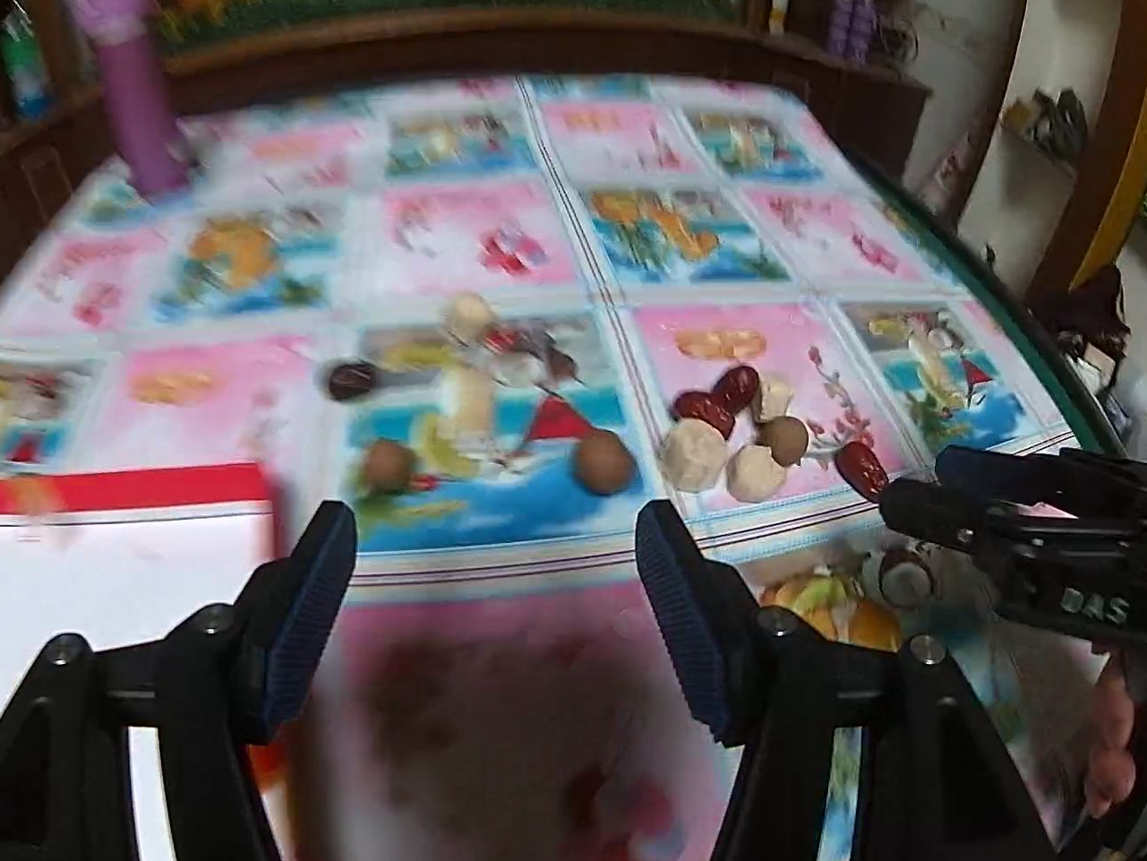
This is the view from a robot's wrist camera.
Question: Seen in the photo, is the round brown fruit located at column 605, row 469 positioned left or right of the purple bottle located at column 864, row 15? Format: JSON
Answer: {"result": "left"}

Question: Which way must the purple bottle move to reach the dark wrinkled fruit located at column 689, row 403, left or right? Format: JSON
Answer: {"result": "left"}

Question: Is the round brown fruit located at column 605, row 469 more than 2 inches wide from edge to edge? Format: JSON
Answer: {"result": false}

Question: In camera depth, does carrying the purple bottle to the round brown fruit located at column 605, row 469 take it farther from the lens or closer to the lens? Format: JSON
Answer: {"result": "closer"}

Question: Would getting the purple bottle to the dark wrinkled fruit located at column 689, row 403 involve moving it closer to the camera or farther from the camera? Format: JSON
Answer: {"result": "closer"}

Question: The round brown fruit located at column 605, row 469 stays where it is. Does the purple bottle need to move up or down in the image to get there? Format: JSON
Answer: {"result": "down"}

